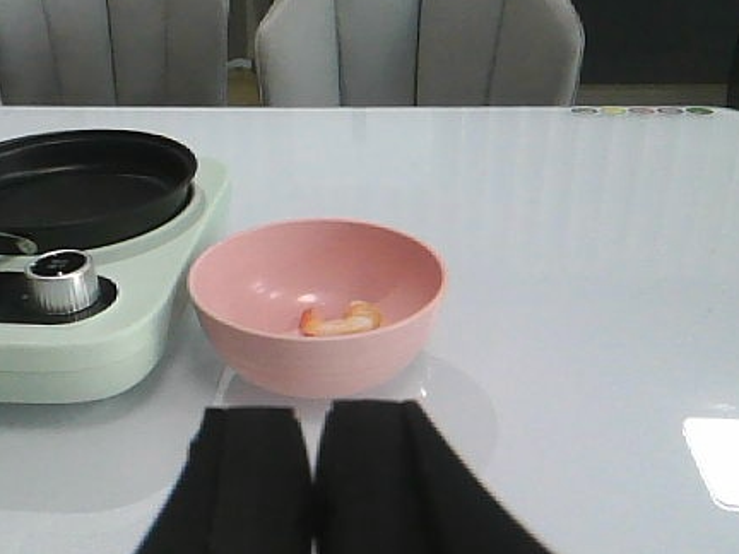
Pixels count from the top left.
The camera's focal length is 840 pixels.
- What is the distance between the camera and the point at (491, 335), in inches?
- Approximately 19.4 inches
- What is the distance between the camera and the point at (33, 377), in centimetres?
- Approximately 37.6 centimetres
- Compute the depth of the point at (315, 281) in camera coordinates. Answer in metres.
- Approximately 0.485 metres
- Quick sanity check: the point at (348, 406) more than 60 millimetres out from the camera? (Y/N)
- Y
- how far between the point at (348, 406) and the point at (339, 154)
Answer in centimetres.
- Approximately 66.3 centimetres
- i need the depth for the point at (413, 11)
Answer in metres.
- Approximately 1.309 metres
